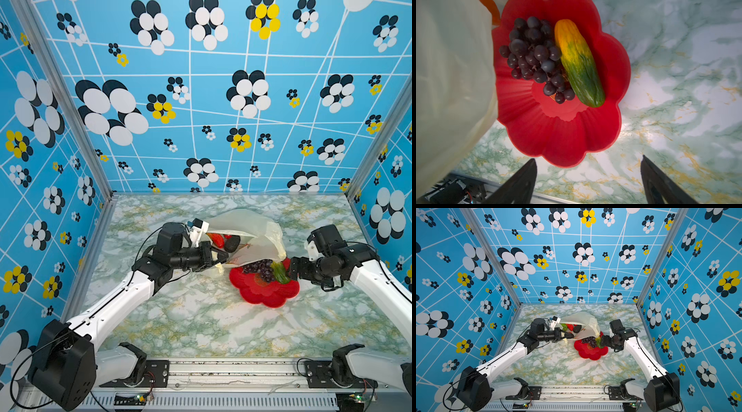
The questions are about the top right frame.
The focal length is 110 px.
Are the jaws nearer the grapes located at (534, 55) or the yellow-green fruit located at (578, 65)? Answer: yellow-green fruit
